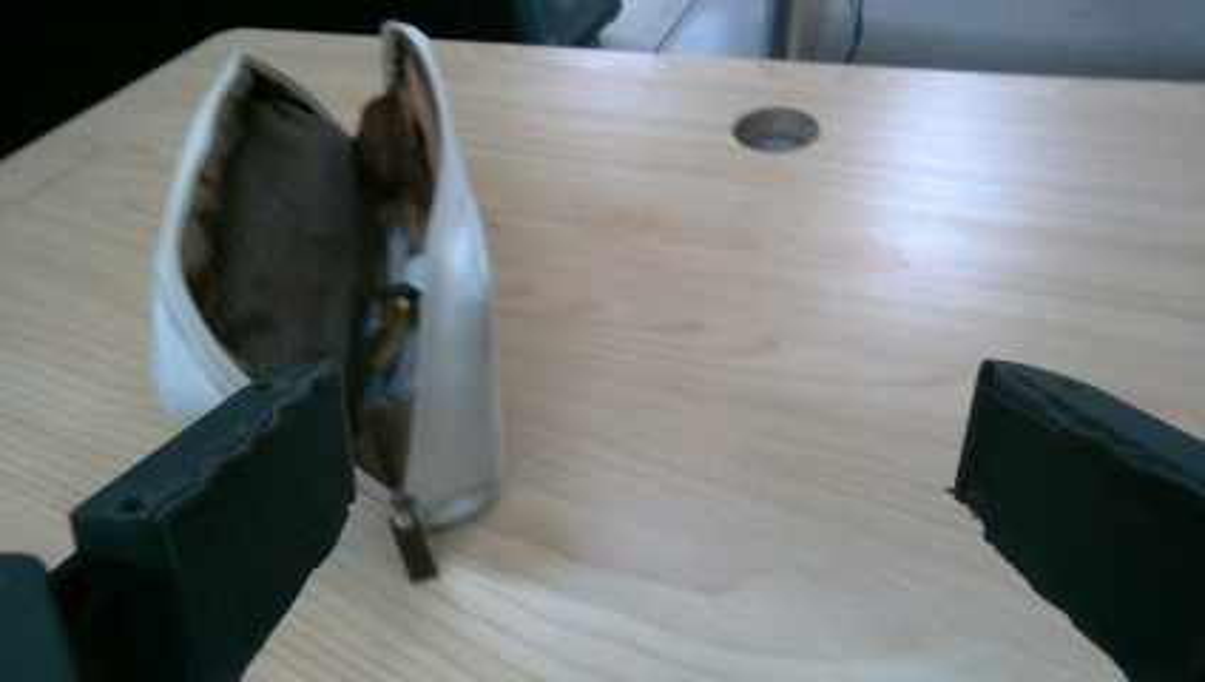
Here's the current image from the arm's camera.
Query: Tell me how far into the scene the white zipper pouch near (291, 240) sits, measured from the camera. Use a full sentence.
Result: The depth at the white zipper pouch near (291, 240) is 23.0 cm.
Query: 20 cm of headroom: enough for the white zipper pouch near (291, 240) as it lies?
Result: yes
